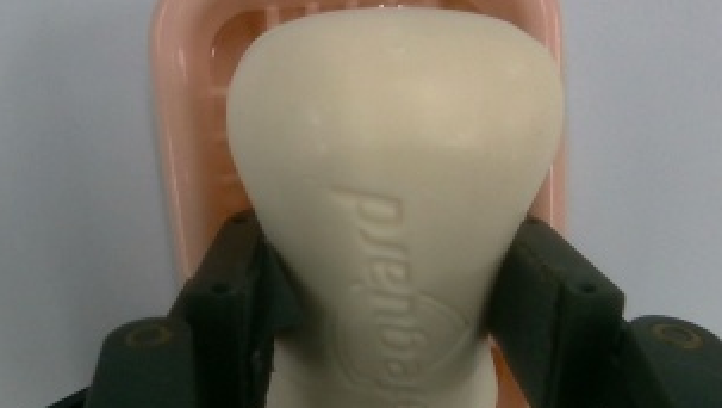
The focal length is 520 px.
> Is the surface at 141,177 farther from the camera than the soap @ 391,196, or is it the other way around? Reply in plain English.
The surface at 141,177, I'd say.
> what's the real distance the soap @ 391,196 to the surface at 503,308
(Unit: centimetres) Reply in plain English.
~3.2 cm
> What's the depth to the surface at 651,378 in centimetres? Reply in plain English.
The surface at 651,378 sits about 6.3 cm away.
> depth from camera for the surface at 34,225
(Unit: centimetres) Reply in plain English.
Somewhere near 13.1 cm.
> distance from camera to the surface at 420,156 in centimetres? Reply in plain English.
I'd say 7.2 cm.
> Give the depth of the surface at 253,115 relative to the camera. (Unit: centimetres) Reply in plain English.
It's about 7.5 cm away.
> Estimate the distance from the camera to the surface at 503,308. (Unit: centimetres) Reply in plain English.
It's roughly 9.0 cm from the lens.
